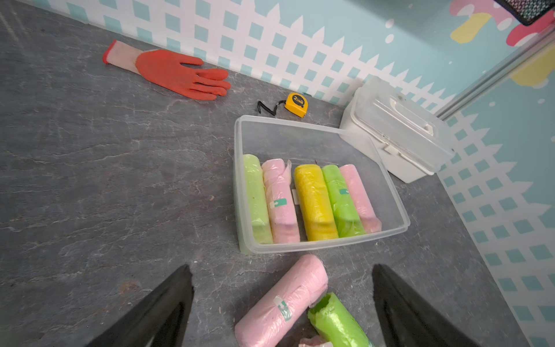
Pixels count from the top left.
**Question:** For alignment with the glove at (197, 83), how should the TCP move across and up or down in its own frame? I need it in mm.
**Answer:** left by 177 and up by 52

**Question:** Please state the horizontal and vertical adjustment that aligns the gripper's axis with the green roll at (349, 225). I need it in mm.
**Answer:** right by 123 and down by 150

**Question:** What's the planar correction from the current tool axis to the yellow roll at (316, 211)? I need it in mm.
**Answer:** right by 62 and down by 121

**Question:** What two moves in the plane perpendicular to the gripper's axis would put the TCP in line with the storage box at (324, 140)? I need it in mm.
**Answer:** right by 94 and down by 47

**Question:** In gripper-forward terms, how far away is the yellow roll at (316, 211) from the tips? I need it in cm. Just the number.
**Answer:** 19.9

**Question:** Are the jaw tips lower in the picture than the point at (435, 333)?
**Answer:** no

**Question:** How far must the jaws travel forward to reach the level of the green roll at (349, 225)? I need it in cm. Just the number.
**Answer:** 19.9

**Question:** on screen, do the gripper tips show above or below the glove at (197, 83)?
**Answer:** below

